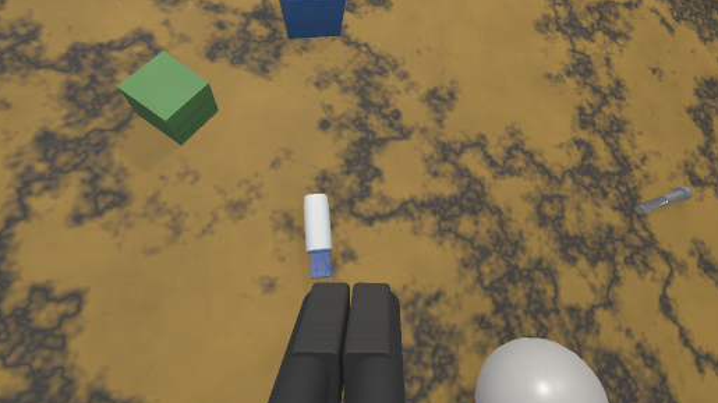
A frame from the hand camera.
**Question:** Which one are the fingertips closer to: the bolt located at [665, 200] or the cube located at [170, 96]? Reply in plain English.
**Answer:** the cube

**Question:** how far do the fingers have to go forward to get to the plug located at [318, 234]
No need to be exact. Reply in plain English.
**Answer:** Close to 109 mm.

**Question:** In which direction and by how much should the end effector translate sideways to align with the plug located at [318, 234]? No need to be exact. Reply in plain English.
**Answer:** 30 mm to the left or so.

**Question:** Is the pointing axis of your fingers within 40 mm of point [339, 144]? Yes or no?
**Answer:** yes

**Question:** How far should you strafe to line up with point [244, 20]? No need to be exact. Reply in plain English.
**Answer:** From here, 93 mm to the left.

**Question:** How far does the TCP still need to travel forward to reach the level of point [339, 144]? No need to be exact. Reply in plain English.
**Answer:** 162 mm in the pointing direction.

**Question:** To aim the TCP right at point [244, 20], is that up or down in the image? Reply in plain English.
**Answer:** Up from the camera's view.

